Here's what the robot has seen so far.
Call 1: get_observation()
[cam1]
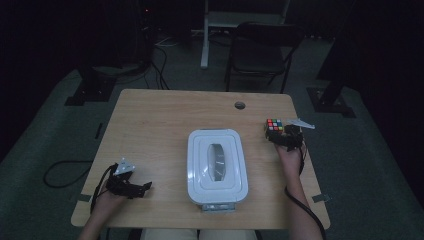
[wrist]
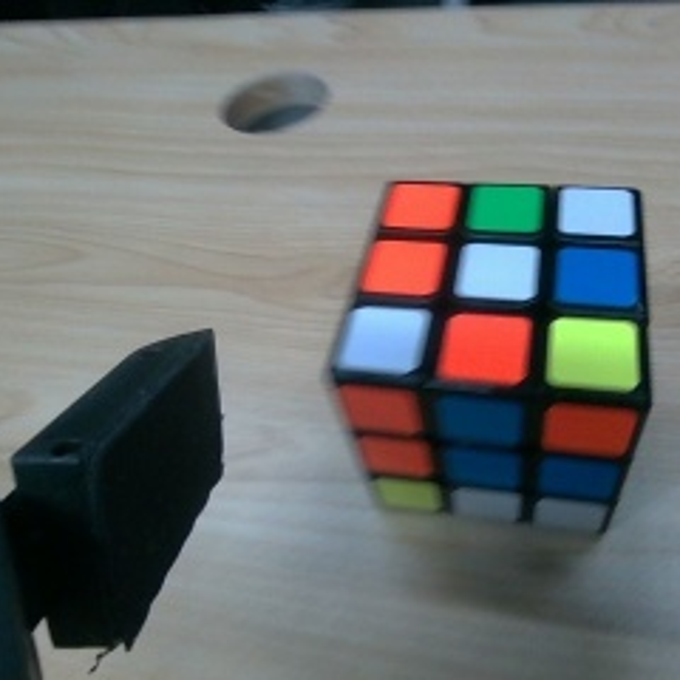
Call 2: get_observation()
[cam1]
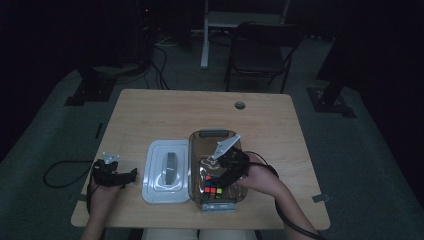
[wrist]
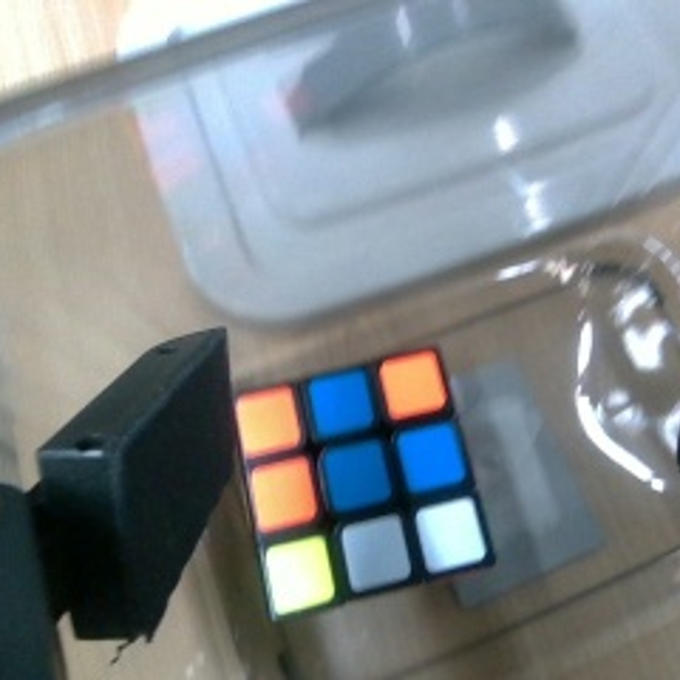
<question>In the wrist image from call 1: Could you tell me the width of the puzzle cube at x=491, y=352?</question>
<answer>~54 millimetres</answer>
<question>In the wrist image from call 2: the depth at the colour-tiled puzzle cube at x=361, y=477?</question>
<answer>~162 millimetres</answer>
